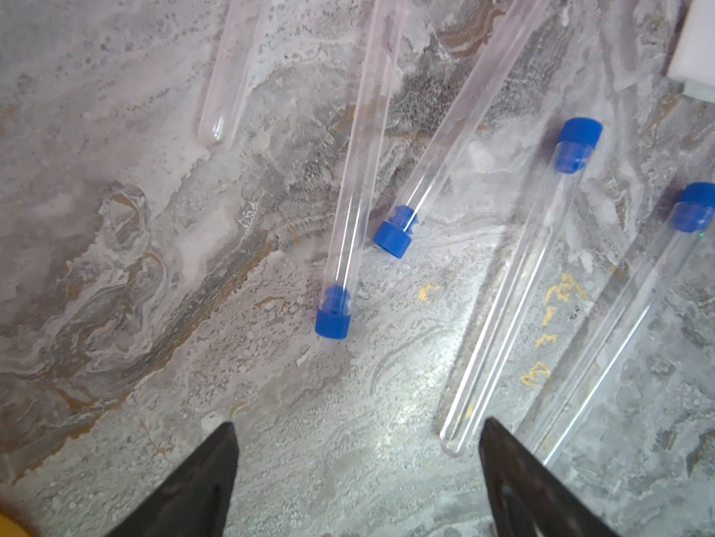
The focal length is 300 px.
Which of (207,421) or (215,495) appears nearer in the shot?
(215,495)

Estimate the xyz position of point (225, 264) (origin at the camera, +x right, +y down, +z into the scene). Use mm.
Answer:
(-62, -2, 141)

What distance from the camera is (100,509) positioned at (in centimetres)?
15.0

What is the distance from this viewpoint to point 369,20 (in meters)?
0.134

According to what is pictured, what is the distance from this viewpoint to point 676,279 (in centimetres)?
15.8

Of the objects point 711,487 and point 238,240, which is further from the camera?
point 711,487

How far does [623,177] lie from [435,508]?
188mm

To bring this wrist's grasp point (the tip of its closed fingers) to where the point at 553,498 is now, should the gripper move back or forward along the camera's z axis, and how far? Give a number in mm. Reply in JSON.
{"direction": "back", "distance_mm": 32}

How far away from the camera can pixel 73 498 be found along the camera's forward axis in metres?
0.148

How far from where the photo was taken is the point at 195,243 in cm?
13.9

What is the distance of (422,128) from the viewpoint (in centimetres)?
14.1

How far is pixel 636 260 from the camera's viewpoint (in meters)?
0.155

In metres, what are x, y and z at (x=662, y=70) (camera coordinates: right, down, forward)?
(0.150, -0.091, 0.145)

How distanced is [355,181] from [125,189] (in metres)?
0.102

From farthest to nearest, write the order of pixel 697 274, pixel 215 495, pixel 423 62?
pixel 697 274 → pixel 423 62 → pixel 215 495

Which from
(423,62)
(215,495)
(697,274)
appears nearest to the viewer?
(215,495)

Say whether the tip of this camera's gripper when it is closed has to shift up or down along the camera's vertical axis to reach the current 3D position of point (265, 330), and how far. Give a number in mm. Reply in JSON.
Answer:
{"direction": "up", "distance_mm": 21}

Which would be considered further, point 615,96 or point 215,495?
point 615,96

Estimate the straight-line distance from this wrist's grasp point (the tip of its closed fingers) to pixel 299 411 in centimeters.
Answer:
6.5

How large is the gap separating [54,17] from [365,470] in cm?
23.8

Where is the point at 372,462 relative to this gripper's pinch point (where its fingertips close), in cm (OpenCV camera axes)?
(0.7, 4.5, 6.1)

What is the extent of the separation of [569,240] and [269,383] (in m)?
0.165

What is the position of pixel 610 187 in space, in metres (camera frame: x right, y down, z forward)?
(0.128, -0.038, 0.150)

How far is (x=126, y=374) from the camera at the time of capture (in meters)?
0.143

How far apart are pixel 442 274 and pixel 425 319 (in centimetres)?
2.3

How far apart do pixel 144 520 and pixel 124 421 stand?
0.362 feet

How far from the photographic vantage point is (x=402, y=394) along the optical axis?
0.154 metres
